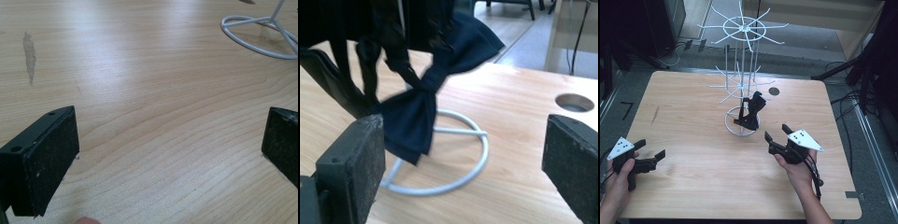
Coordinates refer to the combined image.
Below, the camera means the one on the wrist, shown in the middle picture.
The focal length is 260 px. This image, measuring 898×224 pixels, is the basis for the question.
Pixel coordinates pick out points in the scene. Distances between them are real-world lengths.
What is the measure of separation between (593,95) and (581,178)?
341mm

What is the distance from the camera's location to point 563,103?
36.1 centimetres

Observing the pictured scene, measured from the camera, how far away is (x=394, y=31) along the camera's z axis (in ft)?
0.524

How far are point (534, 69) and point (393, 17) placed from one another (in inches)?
75.49

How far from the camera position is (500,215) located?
0.708ft

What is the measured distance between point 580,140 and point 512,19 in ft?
10.756

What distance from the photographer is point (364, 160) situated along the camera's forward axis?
0.079 m

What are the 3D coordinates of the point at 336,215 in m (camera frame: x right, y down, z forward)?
(-0.031, 0.028, 0.070)

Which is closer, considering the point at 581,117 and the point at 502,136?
the point at 502,136

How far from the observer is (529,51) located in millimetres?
2246

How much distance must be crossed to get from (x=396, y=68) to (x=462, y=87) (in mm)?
239

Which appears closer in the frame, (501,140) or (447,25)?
(447,25)

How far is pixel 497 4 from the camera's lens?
12.509 feet

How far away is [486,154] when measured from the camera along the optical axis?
0.894ft

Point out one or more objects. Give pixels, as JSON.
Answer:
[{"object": "dark navy bow tie", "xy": [422, 110]}]

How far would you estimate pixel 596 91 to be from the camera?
15.14 inches

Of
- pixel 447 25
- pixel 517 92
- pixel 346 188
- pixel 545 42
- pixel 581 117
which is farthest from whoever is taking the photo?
pixel 545 42

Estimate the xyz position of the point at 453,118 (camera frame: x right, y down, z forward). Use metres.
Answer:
(0.005, 0.009, 0.335)
